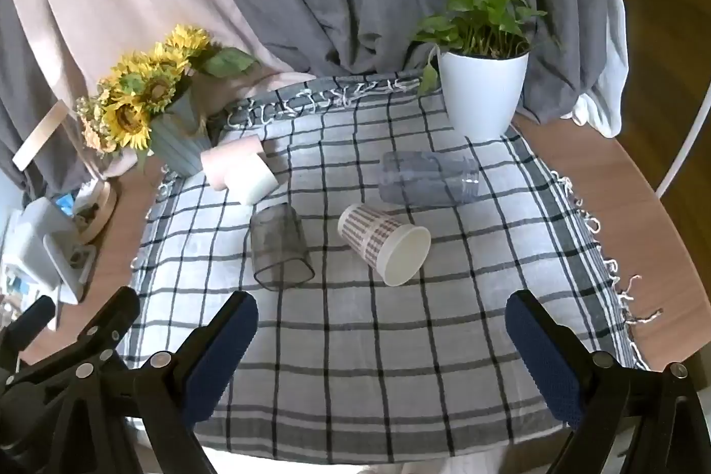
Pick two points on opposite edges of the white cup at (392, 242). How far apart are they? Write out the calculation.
True span ~ 10.5 cm
Edges: (356, 204), (418, 269)
Span in pixels = sqrt((418 - 356)**2 + (269 - 204)**2) = 90 px
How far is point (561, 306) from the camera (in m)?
0.298
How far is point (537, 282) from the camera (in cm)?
32.3
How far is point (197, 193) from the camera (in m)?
0.505
